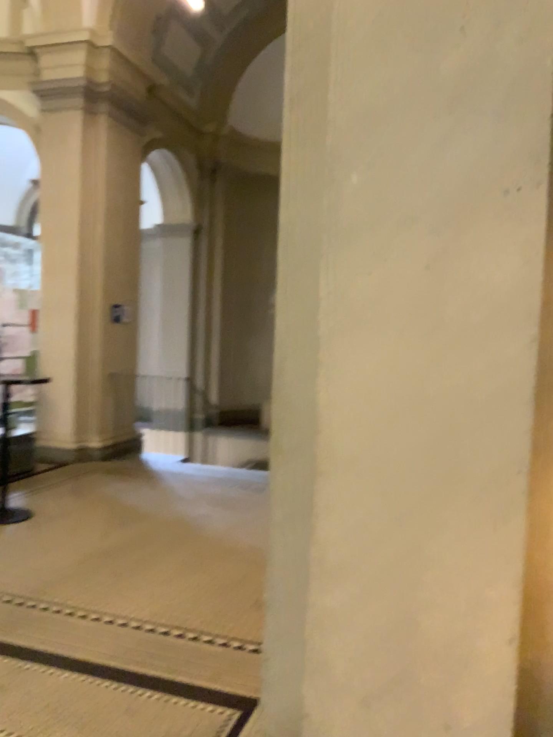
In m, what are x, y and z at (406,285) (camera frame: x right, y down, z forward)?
(0.32, -0.21, 1.57)

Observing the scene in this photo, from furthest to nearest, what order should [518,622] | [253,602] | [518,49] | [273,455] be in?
[253,602] → [273,455] → [518,622] → [518,49]

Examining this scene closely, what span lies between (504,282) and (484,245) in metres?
0.10

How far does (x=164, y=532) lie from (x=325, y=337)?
11.3 feet

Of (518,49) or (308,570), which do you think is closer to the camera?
(518,49)

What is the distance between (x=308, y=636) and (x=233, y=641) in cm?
153

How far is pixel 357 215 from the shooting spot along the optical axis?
1.60m

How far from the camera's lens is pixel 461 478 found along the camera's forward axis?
1548 millimetres

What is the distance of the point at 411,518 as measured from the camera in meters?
1.59

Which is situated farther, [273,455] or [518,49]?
[273,455]

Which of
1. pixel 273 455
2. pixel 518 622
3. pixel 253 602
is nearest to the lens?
pixel 518 622

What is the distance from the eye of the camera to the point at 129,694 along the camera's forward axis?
103 inches

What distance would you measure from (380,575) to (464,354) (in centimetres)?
61

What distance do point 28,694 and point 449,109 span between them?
2662 mm

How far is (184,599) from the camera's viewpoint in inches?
139

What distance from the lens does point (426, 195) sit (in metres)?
1.55

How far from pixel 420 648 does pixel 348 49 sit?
1546 millimetres

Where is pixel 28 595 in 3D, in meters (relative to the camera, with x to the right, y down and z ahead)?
(-1.40, 1.29, 3.48)

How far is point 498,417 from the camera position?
1519 millimetres

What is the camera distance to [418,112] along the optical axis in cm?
155

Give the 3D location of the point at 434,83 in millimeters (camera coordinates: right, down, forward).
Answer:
(388, -698, 1531)

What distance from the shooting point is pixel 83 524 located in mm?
4785
